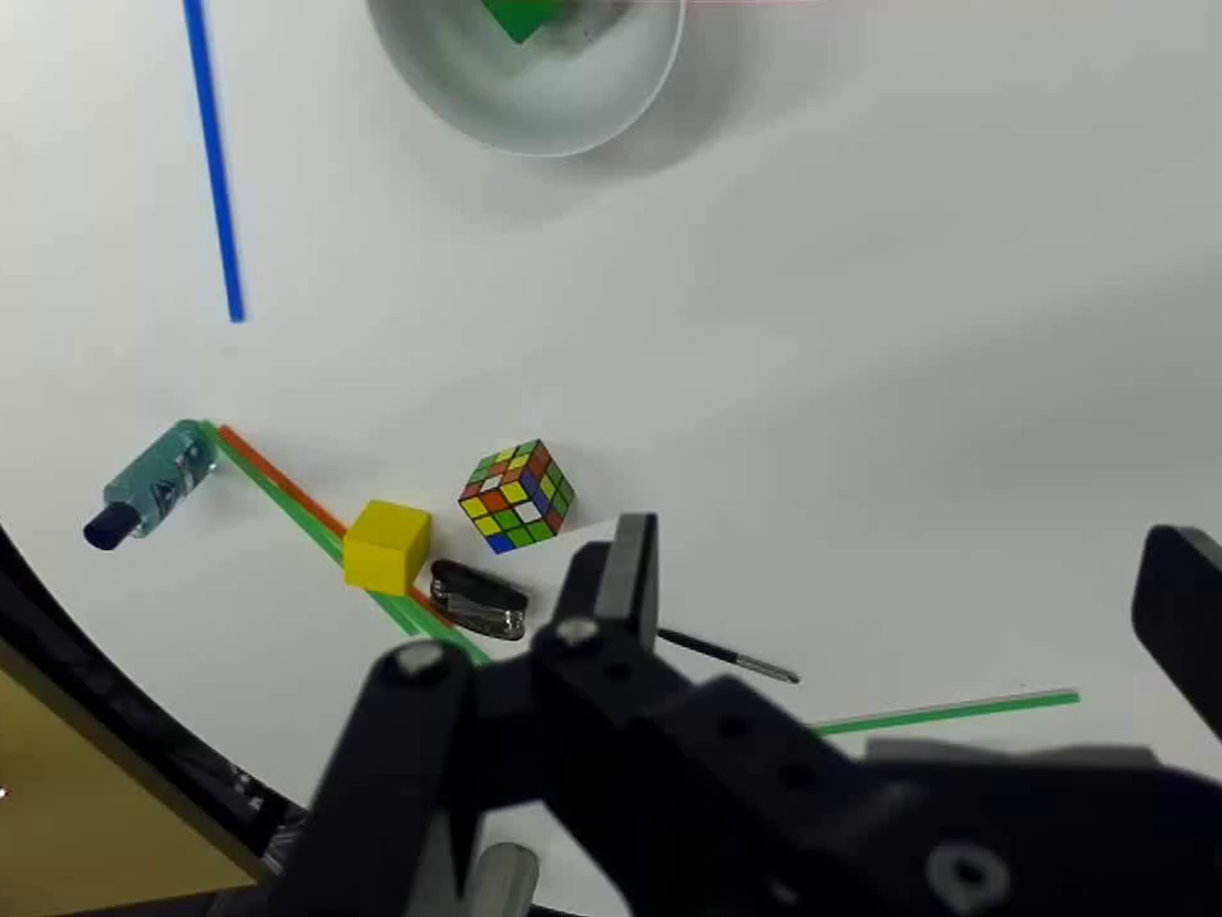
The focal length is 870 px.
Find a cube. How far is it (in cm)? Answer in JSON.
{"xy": [516, 501], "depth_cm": 61.7}
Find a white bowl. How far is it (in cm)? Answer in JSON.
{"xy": [544, 97], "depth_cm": 48.8}
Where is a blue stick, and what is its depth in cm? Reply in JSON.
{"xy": [204, 80], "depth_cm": 52.1}
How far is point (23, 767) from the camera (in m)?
1.062
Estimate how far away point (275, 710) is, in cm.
88.0
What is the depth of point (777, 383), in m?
0.607
